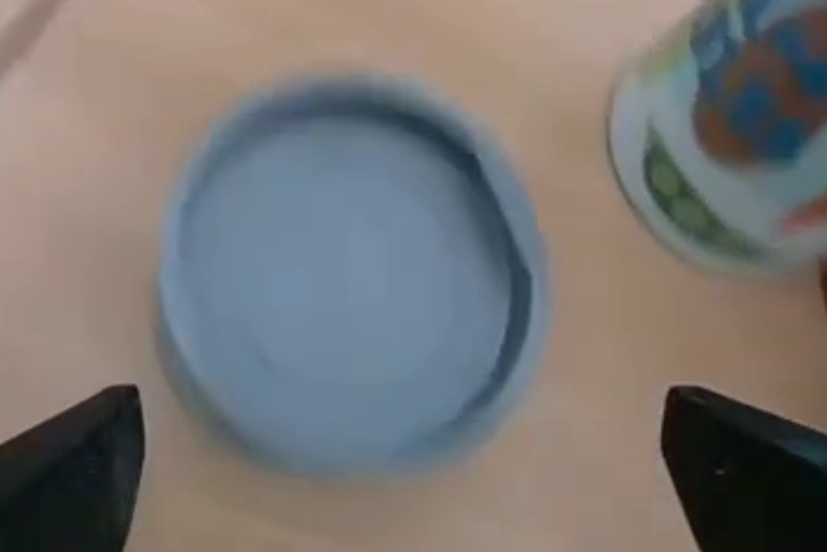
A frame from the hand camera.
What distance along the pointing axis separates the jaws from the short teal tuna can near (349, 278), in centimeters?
Approximately 3.1 cm
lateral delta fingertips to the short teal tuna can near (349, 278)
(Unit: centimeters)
0.9 cm to the left
